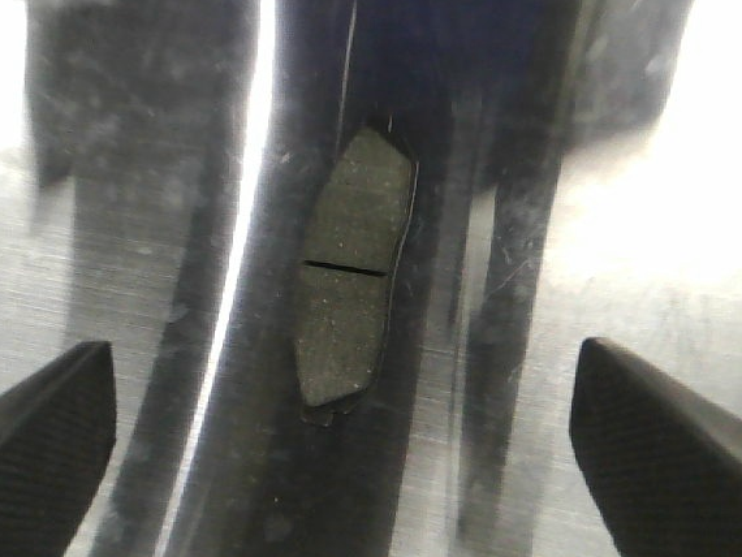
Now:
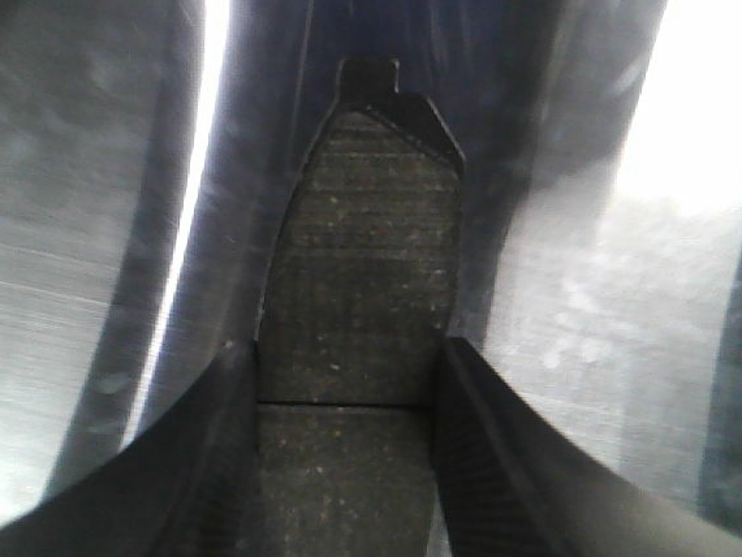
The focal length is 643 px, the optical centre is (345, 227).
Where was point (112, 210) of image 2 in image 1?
[182, 172]
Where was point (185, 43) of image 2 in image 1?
[242, 43]
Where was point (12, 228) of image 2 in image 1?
[99, 189]
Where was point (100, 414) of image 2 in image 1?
[165, 343]
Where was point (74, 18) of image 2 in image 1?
[156, 28]
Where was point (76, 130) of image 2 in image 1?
[154, 112]
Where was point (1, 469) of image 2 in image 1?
hidden
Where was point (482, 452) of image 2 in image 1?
on the gripper
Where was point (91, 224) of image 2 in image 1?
[163, 184]
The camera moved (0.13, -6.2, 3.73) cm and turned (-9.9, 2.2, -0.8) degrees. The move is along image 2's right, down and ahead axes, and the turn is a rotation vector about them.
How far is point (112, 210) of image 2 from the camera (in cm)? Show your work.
Match in image 1: (182, 172)
Lens distortion: small
Corrected for the turn = (182, 172) rotated by (9.9, -2.2, 0.8) degrees = (151, 53)
Disparity in y = 53 - 210 = -157 px
Pixels from centre = 53 - 227 = -174 px
Depth = (focal length × move down - pixels from centre × move ahead) / disparity = (643 × (-6.2) - (-174) × 3.73) / (-157) = (-3986.6 - (-649.02)) / (-157) = -3337.58 / (-157) = 21.3 cm
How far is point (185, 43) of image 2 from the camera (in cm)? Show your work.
Match in image 1: (242, 43)
Lens distortion: small
Corrected for the turn = (242, 43) rotated by (9.9, -2.2, 0.8) degrees = (212, -88)
Disparity in y = -88 - 43 = -131 px
Pixels from centre = -88 - 227 = -315 px
Depth = (focal length × move down - pixels from centre × move ahead) / disparity = (643 × (-6.2) - (-315) × 3.73) / (-131) = (-3986.6 - (-1174.95)) / (-131) = -2811.65 / (-131) = 21.5 cm
